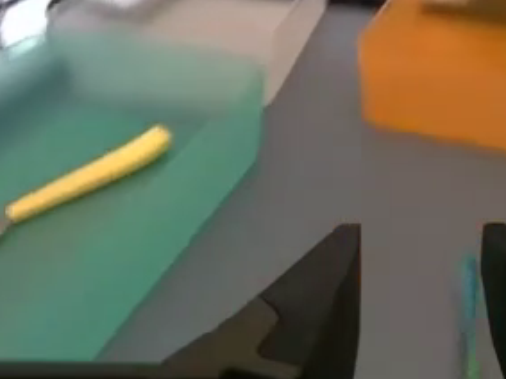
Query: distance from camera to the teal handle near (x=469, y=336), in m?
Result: around 0.288 m
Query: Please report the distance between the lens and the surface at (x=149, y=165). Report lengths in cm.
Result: around 42.4 cm
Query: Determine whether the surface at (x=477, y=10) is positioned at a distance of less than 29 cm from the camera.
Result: no
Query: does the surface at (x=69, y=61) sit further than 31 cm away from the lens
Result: yes
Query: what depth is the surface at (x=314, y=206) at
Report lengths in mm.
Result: around 378 mm
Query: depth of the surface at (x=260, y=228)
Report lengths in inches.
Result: around 14.4 in
